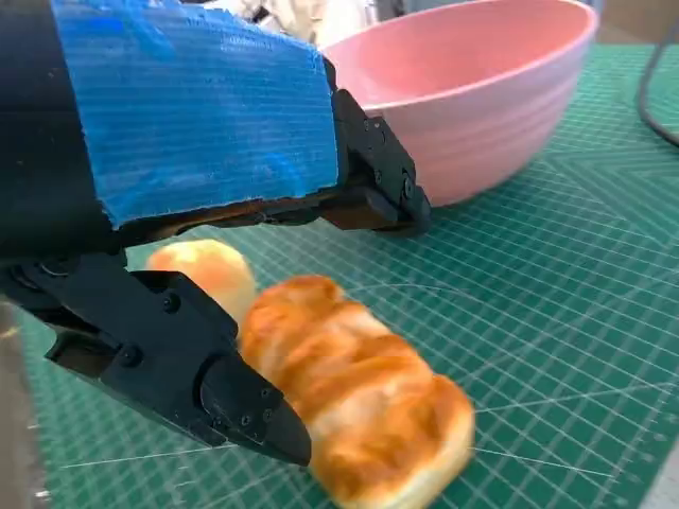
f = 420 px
Distance from the spot at <569, 97> to the spot at <197, 247> (centimetres)?

approximately 22.0 centimetres

which of the spot at <556, 440> and the spot at <569, 97> does the camera see from farther away

the spot at <569, 97>

I'd like to know which is nearer the camera: the spot at <495, 247> or the spot at <359, 326>.

the spot at <359, 326>

Can you tell how far the spot at <197, 247> is from the camera (centimetres)?

approximately 24.0 centimetres

How far back from the lens is the spot at <215, 231> (centimetres)?

approximately 33.3 centimetres

depth of the spot at <456, 416>
(Unit: centimetres)

approximately 13.8 centimetres

Work out how far the spot at <359, 326> is from the spot at <215, 231>. (Unit: centimetres)

approximately 20.5 centimetres

